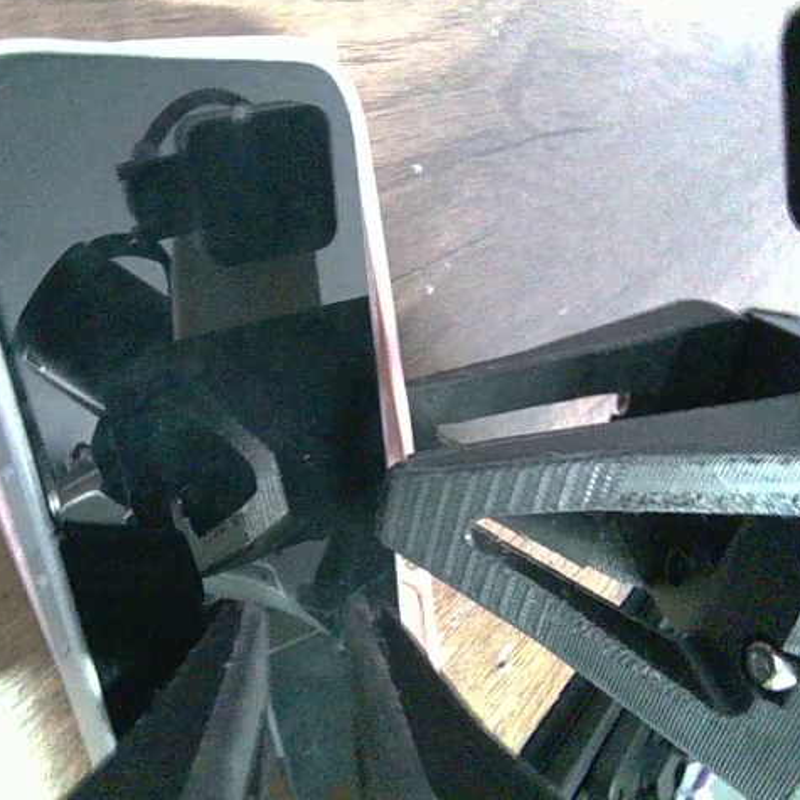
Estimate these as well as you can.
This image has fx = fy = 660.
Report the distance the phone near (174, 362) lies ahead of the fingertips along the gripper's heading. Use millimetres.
~17 millimetres.
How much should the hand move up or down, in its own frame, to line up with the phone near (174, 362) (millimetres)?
Up by 36 millimetres.
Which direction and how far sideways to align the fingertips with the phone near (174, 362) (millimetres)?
Left by 19 millimetres.
